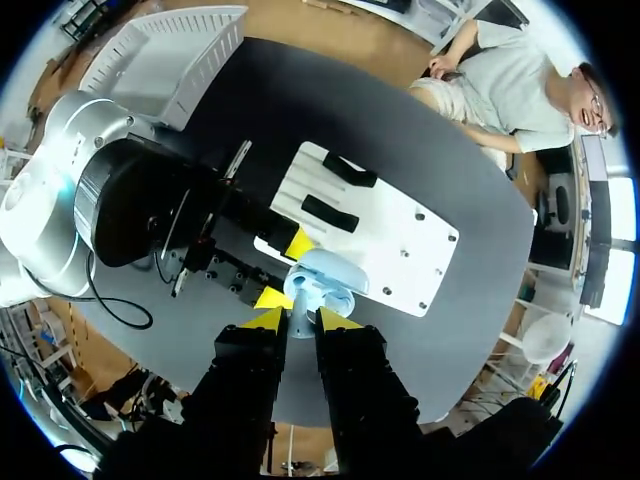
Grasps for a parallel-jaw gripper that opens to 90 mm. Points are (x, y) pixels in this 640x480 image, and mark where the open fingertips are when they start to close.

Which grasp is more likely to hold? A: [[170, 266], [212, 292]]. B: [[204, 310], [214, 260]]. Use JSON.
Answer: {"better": "A", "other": "slips"}

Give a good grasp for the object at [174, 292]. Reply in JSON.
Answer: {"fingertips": [[178, 273], [202, 288]]}

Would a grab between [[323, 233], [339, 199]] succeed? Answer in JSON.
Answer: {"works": true}

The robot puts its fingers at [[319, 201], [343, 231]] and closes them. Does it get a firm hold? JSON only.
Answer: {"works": false, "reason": "too_narrow"}

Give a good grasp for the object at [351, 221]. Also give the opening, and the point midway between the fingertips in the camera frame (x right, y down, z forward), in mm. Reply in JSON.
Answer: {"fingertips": [[319, 229], [333, 199]], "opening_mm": 42, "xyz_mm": [23, -24, 267]}

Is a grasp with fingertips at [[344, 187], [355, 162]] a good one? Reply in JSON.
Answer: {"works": true}

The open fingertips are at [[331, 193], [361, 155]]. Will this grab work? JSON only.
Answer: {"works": true}

